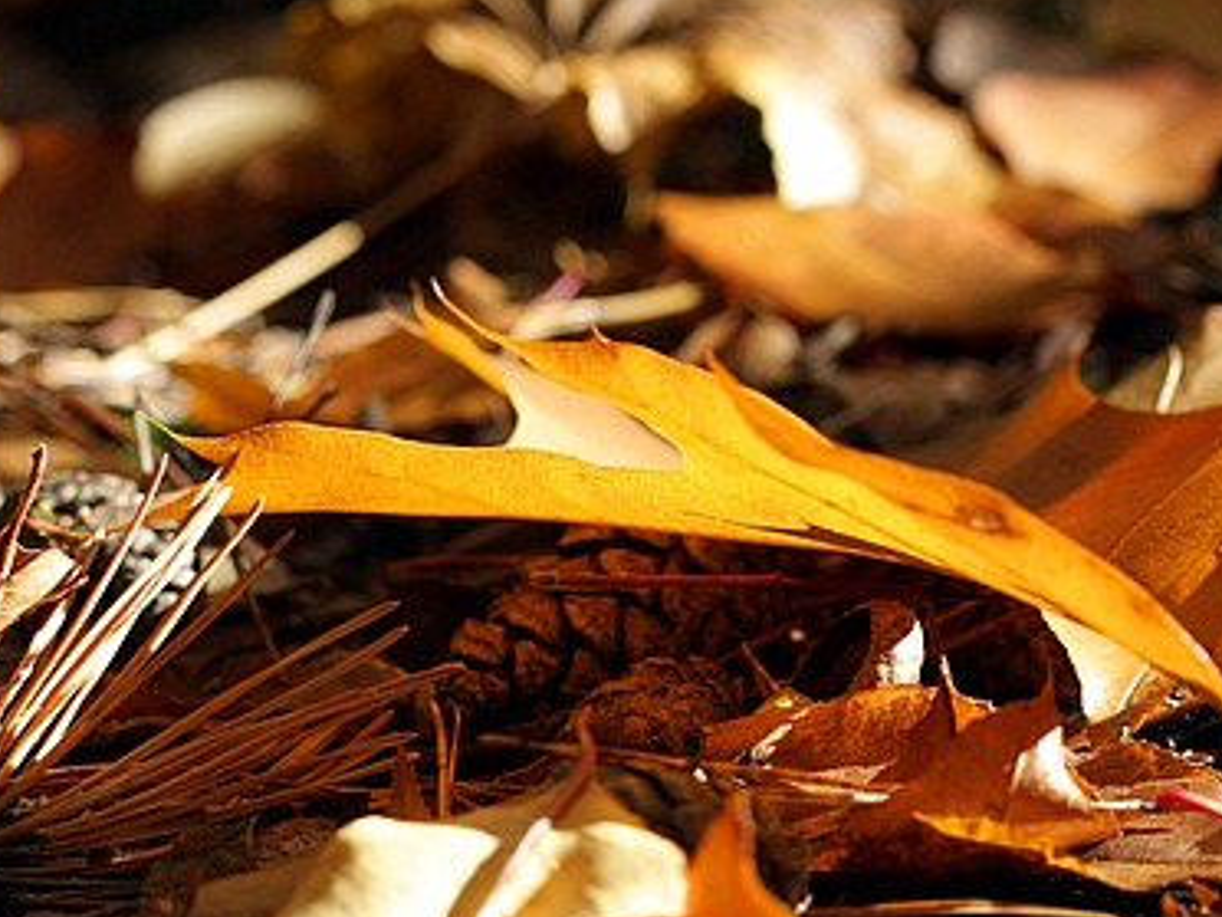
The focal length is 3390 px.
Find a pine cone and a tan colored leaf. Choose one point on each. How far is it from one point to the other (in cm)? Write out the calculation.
Pine cone: pixel (612, 616), depth ≈ 40.0 cm
Tan colored leaf: pixel (704, 488), depth ≈ 36.0 cm
Offset in the image plane ≈ 1.5 cm
Depth offset = 40.0 − 36.0 = 4.0 cm
Total distance = √(offset in the image plane² + depth offset²) = √(1.5² + 4.0²) = 4.3 cm
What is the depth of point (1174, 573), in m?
0.37
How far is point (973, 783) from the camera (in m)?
0.35
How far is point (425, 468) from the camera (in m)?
0.36
